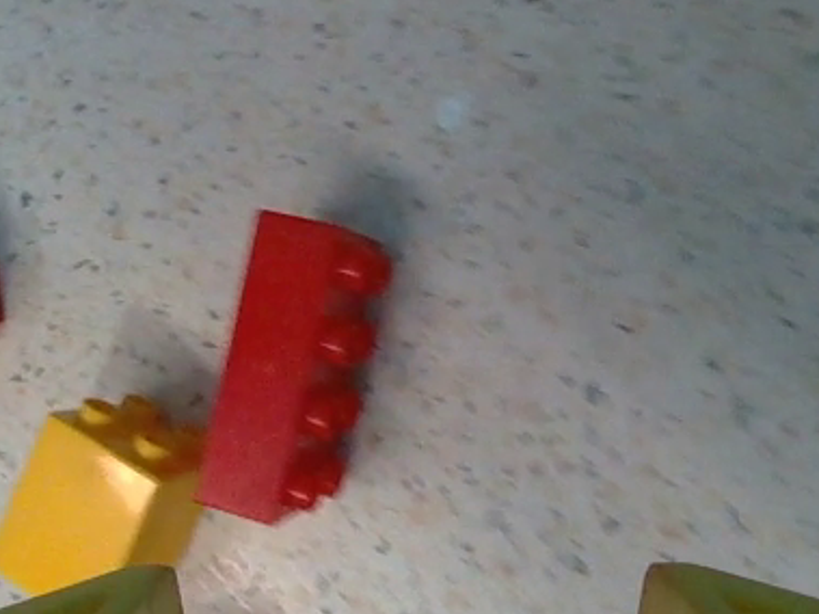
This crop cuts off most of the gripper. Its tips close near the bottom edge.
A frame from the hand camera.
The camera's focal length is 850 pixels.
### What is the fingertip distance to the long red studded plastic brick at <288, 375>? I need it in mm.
Around 86 mm to the long red studded plastic brick at <288, 375>.

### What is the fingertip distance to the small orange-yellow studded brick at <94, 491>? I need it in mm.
Around 112 mm to the small orange-yellow studded brick at <94, 491>.

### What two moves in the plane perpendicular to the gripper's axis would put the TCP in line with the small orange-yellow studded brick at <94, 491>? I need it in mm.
To line the gripper up with the small orange-yellow studded brick at <94, 491> in its own frame, it should move 67 mm left and 47 mm down.

